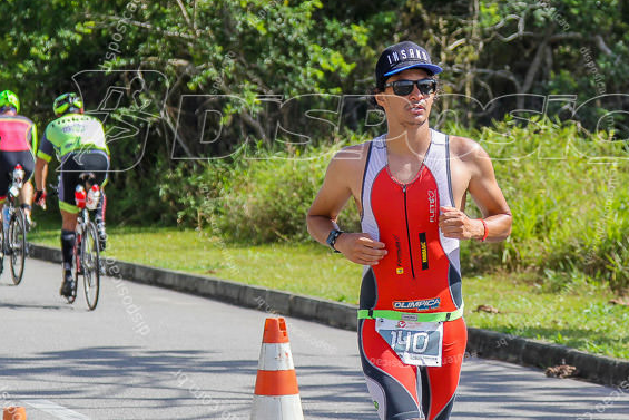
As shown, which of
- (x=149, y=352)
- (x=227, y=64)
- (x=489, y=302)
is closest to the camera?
(x=149, y=352)

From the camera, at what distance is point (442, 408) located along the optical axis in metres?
9.56

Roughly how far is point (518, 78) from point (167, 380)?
98.4 feet

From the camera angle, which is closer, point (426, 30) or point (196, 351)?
point (196, 351)

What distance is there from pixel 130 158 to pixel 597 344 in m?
25.1

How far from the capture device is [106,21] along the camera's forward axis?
42471 mm

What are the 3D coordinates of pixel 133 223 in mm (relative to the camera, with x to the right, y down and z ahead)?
(-3120, 229, 45404)

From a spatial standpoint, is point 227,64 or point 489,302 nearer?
point 489,302

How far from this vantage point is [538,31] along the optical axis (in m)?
46.1

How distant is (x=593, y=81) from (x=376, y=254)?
35634 mm

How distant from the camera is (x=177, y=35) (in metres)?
42.7

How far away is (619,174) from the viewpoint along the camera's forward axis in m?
32.5

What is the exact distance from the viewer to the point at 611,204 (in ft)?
97.3

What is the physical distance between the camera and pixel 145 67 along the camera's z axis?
43997mm

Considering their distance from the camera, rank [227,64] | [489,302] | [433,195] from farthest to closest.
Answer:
[227,64], [489,302], [433,195]

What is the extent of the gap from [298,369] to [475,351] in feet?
9.04

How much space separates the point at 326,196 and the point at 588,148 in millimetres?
24585

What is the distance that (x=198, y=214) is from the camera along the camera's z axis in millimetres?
42510

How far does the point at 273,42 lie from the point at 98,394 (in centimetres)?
2649

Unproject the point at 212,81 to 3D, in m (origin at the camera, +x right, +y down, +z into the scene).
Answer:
(-1.69, -2.11, 43.46)

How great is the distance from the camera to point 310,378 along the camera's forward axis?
18.6m

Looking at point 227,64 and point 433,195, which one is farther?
point 227,64

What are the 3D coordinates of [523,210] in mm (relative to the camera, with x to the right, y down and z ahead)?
(2488, 1, 31218)
